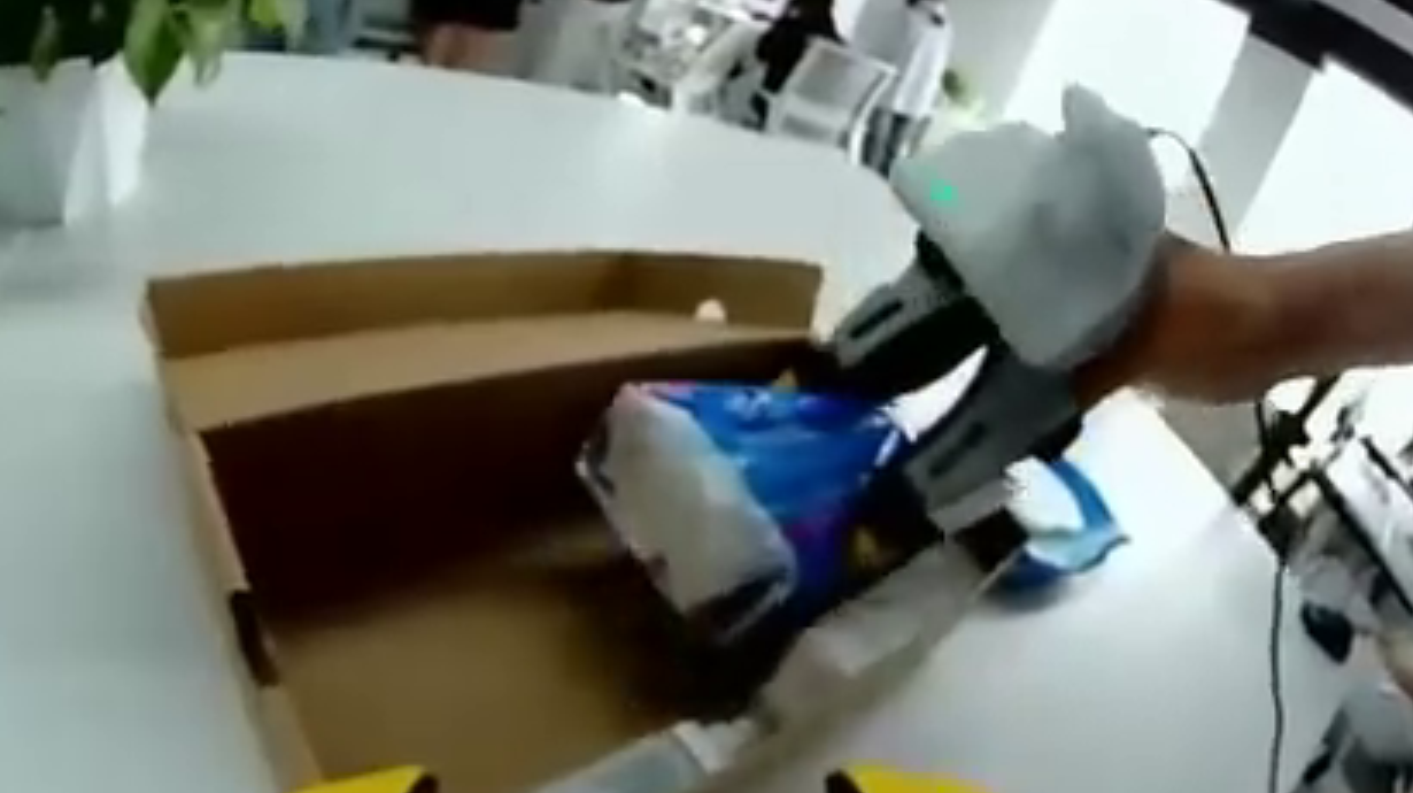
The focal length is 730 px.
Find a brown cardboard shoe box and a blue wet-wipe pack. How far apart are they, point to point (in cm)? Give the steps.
Brown cardboard shoe box: pixel (432, 601), depth: about 27.2 cm
Blue wet-wipe pack: pixel (732, 480), depth: about 23.5 cm
Difference across the image: about 12.0 cm
Depth difference = 27.2 - 23.5 = 3.7 cm
Total distance = sqrt(difference across the image^2 + depth difference^2) = sqrt(12.0^2 + 3.7^2) = 12.6 cm
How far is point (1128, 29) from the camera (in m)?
3.927
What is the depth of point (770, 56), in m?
2.887
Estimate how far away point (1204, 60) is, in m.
3.438
